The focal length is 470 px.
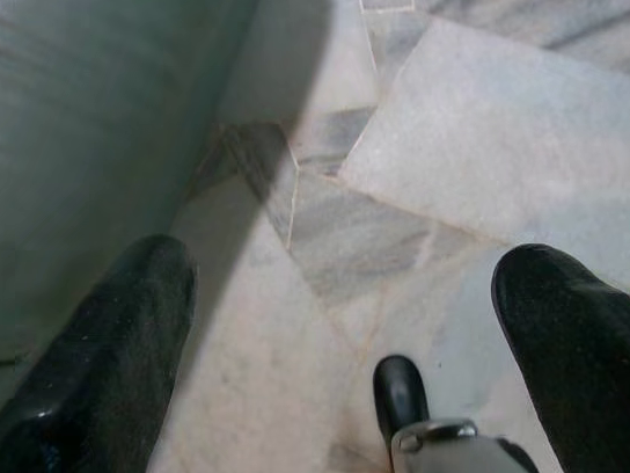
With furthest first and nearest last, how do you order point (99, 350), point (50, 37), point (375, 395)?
point (375, 395), point (50, 37), point (99, 350)

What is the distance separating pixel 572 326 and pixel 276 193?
0.651 m

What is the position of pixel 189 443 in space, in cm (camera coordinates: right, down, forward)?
(-18.6, 30.6, 69.7)

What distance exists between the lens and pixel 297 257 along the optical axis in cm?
70.1

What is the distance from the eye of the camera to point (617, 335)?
67 mm

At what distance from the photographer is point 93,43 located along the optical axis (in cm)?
32.7

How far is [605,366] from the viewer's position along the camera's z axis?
0.222 feet

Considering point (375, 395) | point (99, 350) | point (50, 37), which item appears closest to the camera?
point (99, 350)

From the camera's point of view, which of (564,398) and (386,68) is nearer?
(564,398)

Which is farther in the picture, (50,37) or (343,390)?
(343,390)

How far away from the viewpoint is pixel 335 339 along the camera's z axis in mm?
685

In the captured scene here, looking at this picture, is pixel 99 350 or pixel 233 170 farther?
pixel 233 170

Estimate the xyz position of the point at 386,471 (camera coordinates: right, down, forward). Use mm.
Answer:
(100, 331, 665)

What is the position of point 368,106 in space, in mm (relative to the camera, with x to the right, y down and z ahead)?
(81, -197, 712)

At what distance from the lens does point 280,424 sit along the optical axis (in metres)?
0.684

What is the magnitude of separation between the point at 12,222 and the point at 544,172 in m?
0.653

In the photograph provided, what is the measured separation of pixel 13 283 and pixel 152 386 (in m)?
0.323

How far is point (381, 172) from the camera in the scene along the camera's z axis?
0.700 metres

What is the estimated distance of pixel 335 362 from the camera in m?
0.682

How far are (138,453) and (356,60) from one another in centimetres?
72.0

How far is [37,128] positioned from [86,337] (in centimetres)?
30.9

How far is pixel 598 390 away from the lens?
0.069 metres

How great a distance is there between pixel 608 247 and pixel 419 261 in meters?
0.265
